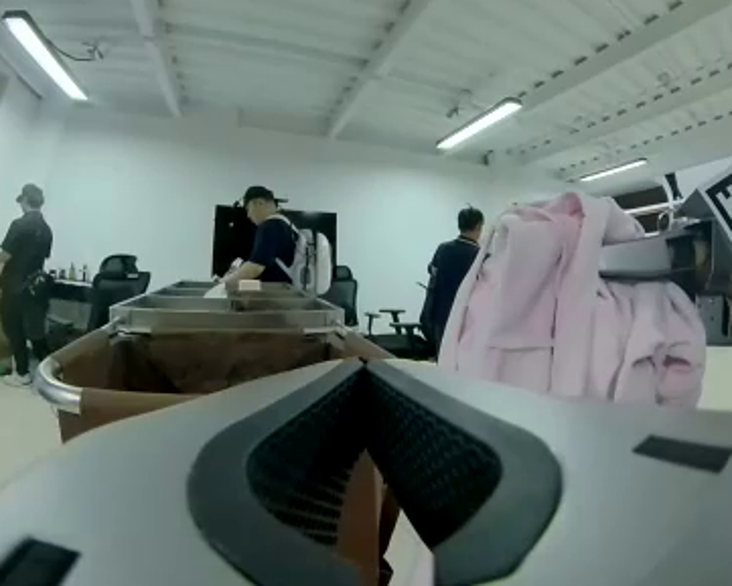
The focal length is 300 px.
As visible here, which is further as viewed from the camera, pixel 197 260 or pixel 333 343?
pixel 197 260

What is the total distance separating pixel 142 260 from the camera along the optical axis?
2926 millimetres

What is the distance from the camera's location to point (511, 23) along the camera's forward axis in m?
1.605

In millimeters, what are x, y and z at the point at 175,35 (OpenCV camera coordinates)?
(-1578, -1940, 1626)

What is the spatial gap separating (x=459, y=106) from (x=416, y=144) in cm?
111.0

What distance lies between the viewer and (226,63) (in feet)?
7.047

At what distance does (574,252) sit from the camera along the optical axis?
212mm

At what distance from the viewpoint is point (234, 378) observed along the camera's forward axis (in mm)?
563

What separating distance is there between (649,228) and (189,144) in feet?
22.803

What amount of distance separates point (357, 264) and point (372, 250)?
0.258 meters

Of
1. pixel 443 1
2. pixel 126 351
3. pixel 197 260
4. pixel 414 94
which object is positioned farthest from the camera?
pixel 197 260

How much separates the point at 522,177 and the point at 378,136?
2.740m

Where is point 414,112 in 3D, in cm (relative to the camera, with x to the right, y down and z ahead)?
(60.2, -215.3, 322.0)

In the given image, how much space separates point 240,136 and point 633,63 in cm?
437.1

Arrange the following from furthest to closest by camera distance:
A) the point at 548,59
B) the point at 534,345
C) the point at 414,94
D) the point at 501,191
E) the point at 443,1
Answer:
the point at 501,191 → the point at 414,94 → the point at 548,59 → the point at 443,1 → the point at 534,345

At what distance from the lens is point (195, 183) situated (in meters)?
3.015

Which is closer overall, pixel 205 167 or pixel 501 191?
pixel 205 167

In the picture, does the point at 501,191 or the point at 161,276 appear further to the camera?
the point at 501,191

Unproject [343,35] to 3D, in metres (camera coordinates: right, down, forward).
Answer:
(-0.190, -2.023, 1.862)

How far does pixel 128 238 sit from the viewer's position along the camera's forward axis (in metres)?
2.813

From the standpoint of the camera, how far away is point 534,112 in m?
2.978

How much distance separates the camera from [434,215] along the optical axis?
4.107 metres

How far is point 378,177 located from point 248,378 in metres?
3.624
